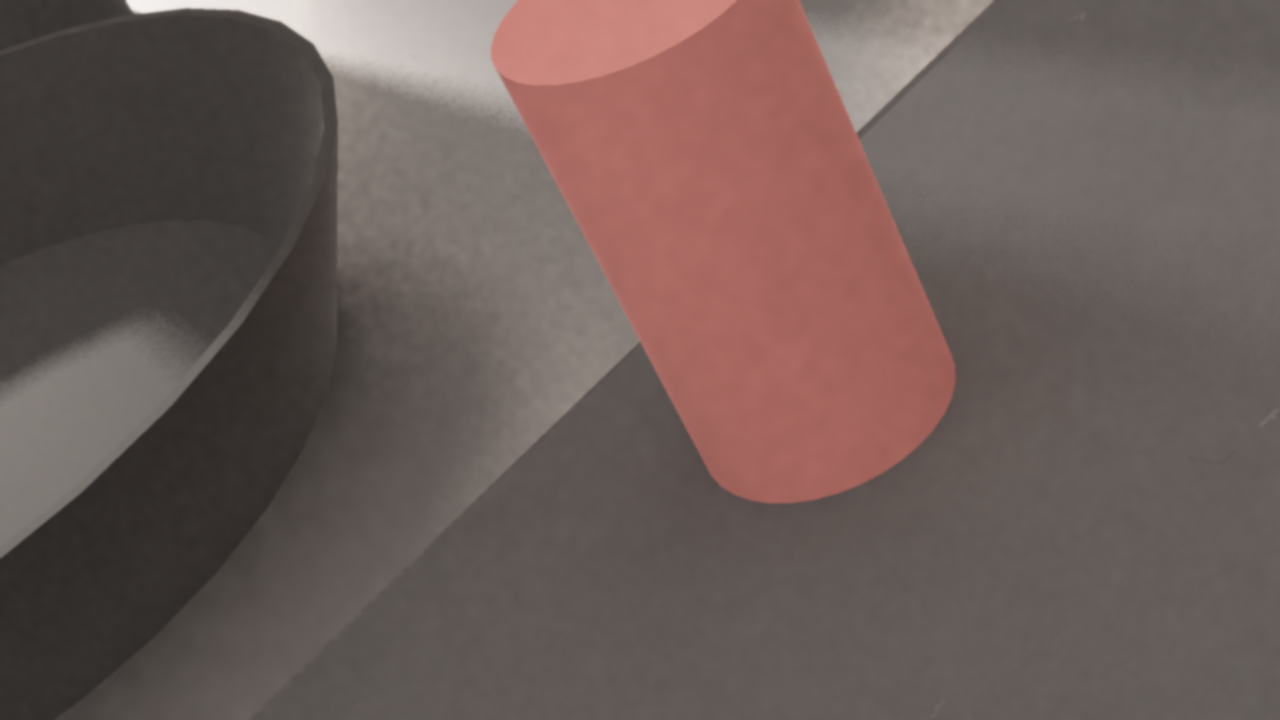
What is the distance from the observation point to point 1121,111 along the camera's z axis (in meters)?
0.400

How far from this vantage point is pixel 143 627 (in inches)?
15.41

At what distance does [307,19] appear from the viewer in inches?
23.36

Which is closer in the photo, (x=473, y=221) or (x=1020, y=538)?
(x=1020, y=538)

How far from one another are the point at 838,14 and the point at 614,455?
13.6cm

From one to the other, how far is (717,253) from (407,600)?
0.303ft

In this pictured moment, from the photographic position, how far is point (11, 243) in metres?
0.540

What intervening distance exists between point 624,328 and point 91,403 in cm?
12.7

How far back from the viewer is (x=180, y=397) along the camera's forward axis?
366 mm

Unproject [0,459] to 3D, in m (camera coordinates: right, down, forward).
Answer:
(-0.135, 0.021, 0.463)

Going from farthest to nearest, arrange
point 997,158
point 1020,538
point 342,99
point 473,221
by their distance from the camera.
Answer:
1. point 342,99
2. point 473,221
3. point 997,158
4. point 1020,538

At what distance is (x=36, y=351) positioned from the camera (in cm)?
49.6

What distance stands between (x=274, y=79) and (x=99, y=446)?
0.290 feet

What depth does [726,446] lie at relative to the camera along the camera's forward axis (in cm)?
35.0

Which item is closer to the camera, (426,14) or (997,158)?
(997,158)

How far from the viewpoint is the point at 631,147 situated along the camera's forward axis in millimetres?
313

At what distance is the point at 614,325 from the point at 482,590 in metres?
0.067

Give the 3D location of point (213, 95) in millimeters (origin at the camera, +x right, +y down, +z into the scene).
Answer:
(-97, -60, 500)

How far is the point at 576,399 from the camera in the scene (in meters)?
0.399

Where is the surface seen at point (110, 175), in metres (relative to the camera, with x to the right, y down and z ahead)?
(-0.127, -0.044, 0.527)

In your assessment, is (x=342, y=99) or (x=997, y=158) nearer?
(x=997, y=158)

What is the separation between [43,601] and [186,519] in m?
0.031

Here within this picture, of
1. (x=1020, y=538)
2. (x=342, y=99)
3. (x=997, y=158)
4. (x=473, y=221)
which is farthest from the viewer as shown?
(x=342, y=99)
